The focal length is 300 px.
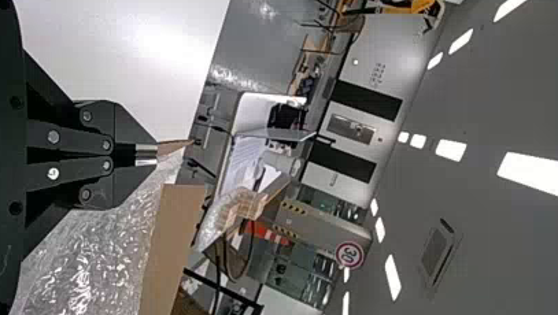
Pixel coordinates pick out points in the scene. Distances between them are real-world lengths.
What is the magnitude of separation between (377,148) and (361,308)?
4.385m

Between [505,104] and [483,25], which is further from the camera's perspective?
[483,25]

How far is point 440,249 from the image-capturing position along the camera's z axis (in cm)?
382.2

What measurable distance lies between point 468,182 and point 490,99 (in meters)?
1.239

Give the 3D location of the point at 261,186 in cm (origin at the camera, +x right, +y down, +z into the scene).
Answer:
(-10.2, 16.7, 168.9)

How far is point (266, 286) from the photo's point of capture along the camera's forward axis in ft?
31.737

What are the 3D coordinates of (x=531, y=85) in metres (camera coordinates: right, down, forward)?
(2.716, -0.778, 3.187)

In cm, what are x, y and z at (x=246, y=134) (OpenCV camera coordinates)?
(-11.6, -8.0, 104.5)

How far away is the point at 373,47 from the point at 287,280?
25.179 feet

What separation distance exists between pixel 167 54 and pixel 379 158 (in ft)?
29.260

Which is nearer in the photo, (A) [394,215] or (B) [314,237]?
(A) [394,215]

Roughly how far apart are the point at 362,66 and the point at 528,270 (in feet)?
23.605

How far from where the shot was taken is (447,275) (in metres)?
3.447

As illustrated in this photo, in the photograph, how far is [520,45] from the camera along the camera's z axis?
373.8cm

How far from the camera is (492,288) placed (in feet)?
8.617

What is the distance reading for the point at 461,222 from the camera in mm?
3572

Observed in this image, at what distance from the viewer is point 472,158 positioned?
3.919m

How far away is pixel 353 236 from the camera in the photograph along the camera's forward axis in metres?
7.596

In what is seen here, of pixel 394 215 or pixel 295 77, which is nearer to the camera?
pixel 295 77

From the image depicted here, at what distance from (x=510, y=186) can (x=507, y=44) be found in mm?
2382

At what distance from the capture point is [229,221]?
47.91 inches

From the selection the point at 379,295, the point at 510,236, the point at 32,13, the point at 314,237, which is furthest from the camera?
the point at 314,237

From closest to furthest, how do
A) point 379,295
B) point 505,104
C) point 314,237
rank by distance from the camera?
point 505,104
point 379,295
point 314,237
